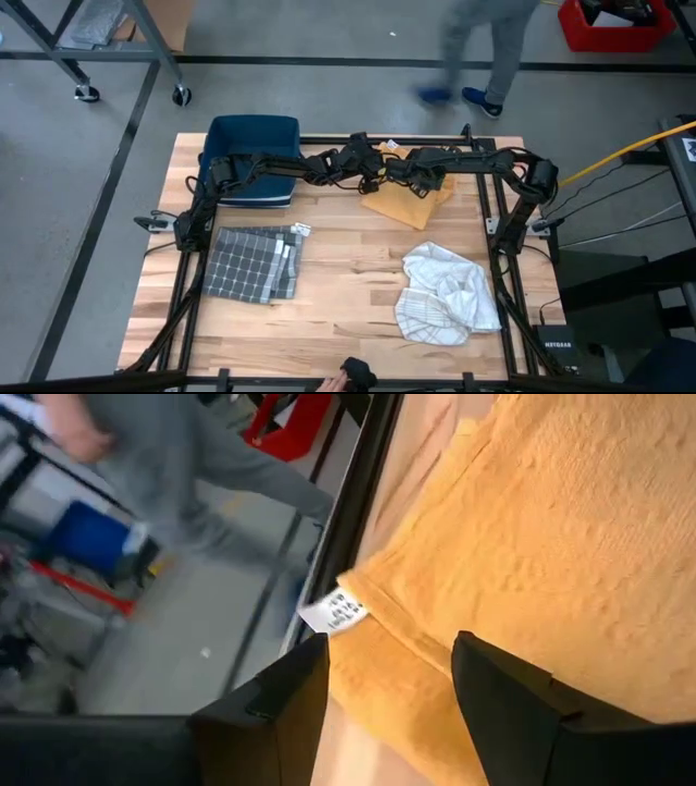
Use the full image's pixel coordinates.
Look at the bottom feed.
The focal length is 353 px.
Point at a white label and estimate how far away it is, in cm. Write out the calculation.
Location: (338, 611)
Endpoints: (307, 622), (359, 601)
Apparent size = √((359 − 307)² + (622 − 601)²) = 56 px
True size ≈ 3.7 cm
Depth = focal length × true size ÷ apparent size = 353 × 3.7 ÷ 56 = 23.3 cm
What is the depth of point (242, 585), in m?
1.820
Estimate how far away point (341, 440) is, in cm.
200.6
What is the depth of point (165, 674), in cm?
182.1
